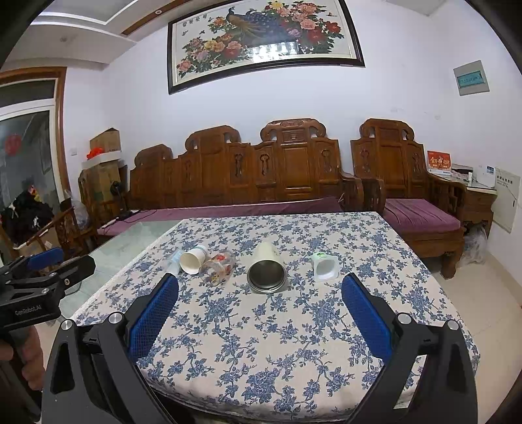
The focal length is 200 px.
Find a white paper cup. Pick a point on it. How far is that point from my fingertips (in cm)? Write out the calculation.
Where the fingertips would meet: at (261, 275), depth ≈ 12.9 cm
White paper cup: at (196, 256), depth ≈ 54.0 cm
Forward = object depth - fingertip depth = 54.0 - 12.9 = 41.1 cm
Right of the fingertips ≈ -17.9 cm
Down from the fingertips ≈ 6.7 cm
Distance = √(forward² + right² + down²) = √(41.1² + (-17.9)² + 6.7²) = 45.3 cm
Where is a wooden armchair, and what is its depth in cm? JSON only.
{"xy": [421, 205], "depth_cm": 108.6}
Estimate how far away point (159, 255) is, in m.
0.677
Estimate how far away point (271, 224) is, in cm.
84.7
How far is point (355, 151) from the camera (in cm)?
139.4
